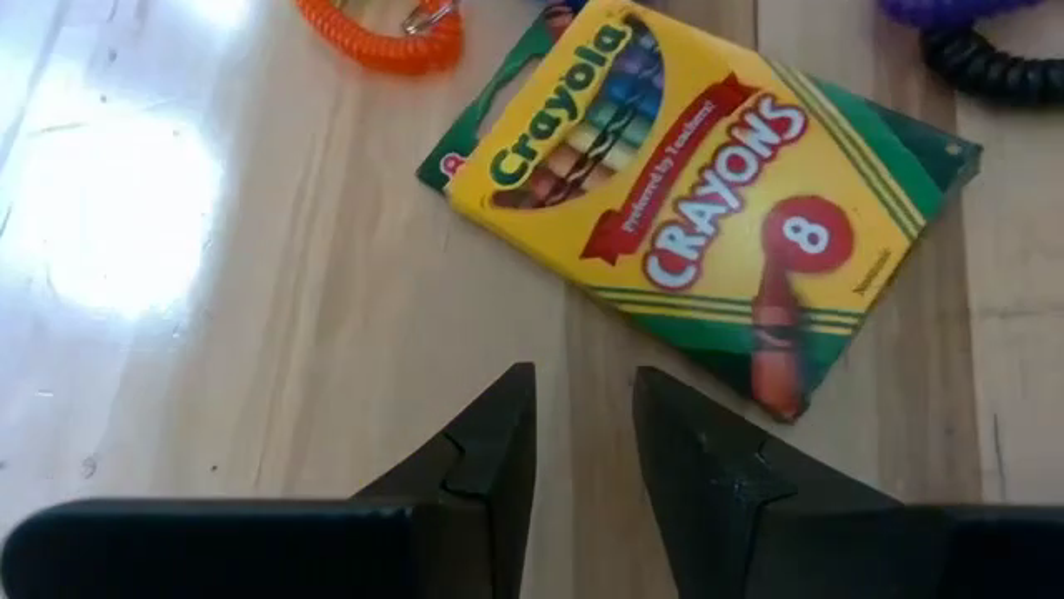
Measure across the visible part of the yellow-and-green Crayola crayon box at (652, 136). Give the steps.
True size: about 11.6 cm
Edge pixels: (515, 48), (886, 287)
Apparent size = sqrt((886 - 515)^2 + (287 - 48)^2) = 441 px
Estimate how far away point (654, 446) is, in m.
0.09
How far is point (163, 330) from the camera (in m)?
0.17
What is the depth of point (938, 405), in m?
0.11
